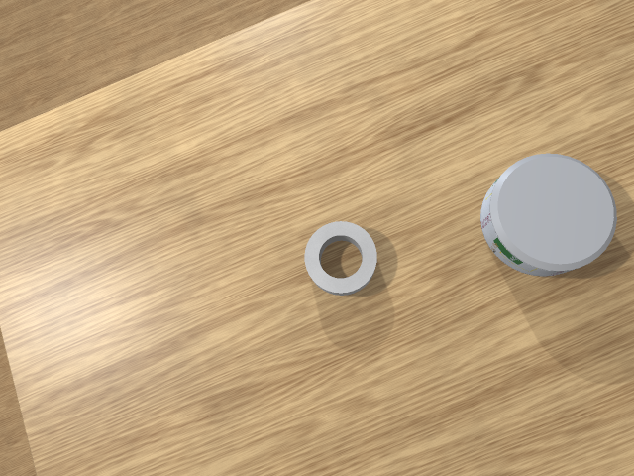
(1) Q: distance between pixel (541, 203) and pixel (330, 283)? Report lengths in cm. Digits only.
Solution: 15.7
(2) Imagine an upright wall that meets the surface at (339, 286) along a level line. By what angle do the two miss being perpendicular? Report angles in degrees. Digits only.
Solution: 0
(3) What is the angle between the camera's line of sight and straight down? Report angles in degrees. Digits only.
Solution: 13
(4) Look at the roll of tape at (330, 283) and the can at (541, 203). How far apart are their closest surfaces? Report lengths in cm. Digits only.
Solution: 8.2
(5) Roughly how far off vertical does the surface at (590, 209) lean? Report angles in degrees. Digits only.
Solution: 90
